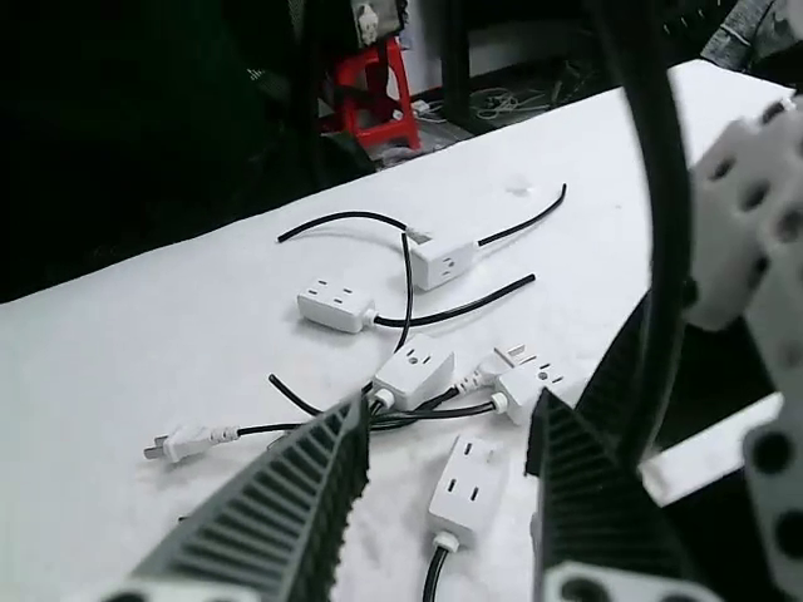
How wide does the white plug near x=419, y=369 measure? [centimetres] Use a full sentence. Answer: From the image, the width of the white plug near x=419, y=369 is estimated at 3.4 cm.
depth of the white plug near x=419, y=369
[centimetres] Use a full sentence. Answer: Along the camera's viewing axis, the white plug near x=419, y=369 is 33.2 cm out.
